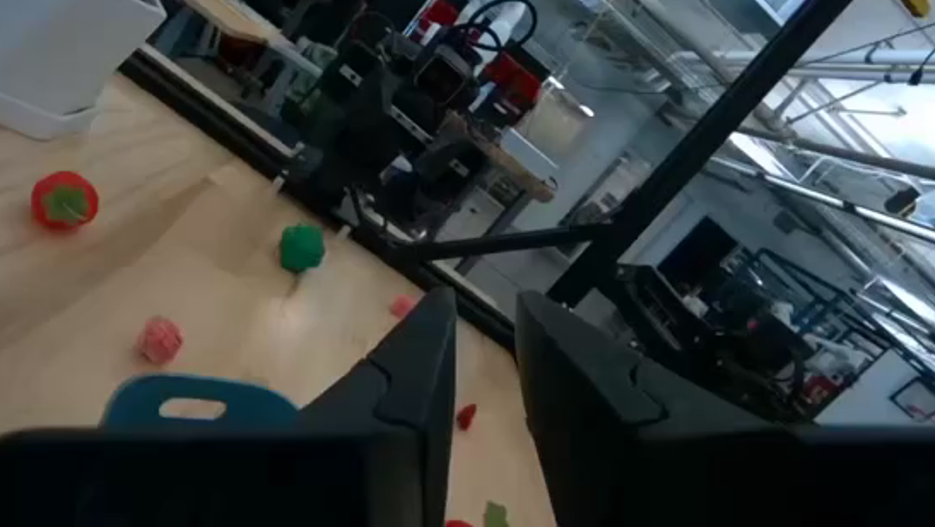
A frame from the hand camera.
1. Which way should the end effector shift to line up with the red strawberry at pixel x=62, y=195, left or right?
From the hand's current position, the red strawberry at pixel x=62, y=195 is to the left.
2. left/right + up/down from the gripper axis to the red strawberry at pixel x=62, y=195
Aligning the claw with the red strawberry at pixel x=62, y=195 in the end effector's frame takes 26.4 centimetres to the left and 5.3 centimetres down.
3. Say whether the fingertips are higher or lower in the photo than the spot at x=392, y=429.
In the photo, the fingertips appear higher than the spot at x=392, y=429.
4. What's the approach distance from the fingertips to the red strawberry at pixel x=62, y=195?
The axial distance from the jaws to the red strawberry at pixel x=62, y=195 is 25.8 centimetres.
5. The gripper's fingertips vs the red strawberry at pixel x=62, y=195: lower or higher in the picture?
The gripper's fingertips are lower in the picture.
